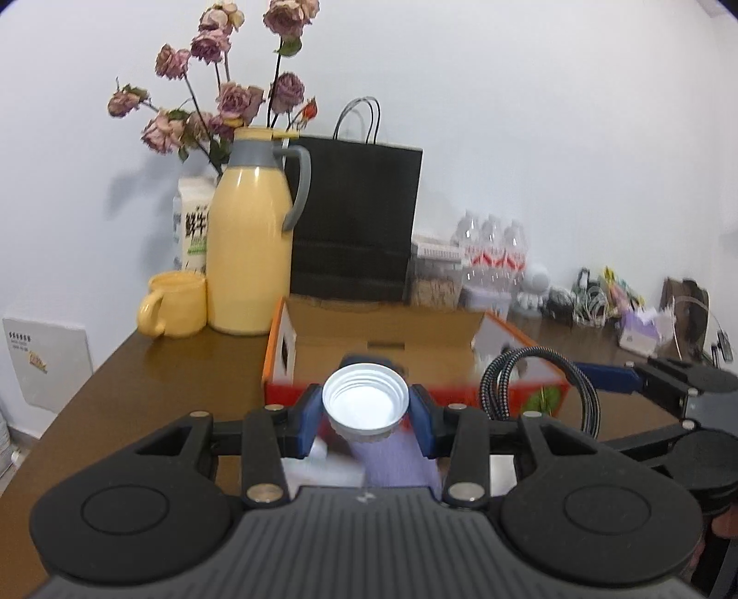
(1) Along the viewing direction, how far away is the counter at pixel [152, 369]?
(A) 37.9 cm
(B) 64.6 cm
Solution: (A) 37.9 cm
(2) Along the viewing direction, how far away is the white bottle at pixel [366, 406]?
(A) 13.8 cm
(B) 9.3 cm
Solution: (A) 13.8 cm
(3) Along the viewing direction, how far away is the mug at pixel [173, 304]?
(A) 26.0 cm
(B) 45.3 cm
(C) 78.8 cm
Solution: (B) 45.3 cm
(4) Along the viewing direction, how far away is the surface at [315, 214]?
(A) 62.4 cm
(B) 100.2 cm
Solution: (A) 62.4 cm
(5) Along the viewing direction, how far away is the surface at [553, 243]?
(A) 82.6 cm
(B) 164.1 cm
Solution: (A) 82.6 cm
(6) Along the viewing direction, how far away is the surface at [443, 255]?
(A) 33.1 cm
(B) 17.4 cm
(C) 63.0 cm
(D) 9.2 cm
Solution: (C) 63.0 cm
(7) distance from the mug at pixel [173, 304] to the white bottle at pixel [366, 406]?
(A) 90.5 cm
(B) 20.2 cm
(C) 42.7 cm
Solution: (C) 42.7 cm
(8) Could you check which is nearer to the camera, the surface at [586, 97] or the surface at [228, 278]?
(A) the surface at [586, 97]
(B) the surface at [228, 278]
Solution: (B) the surface at [228, 278]
